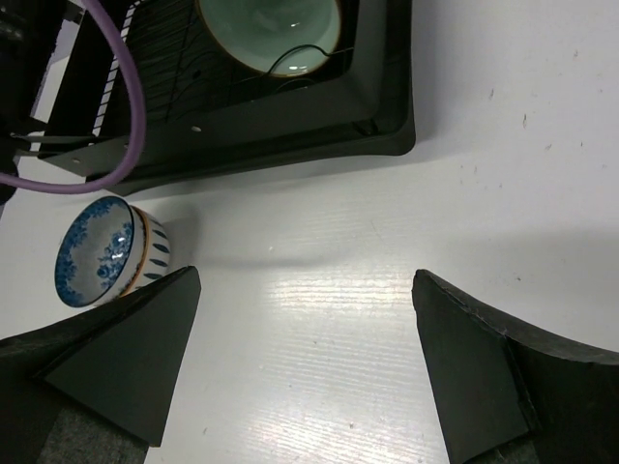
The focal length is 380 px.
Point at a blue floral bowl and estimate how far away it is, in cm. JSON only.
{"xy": [102, 248], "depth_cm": 43.7}
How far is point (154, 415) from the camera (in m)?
0.111
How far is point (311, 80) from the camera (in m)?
0.357
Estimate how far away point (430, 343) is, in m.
0.124
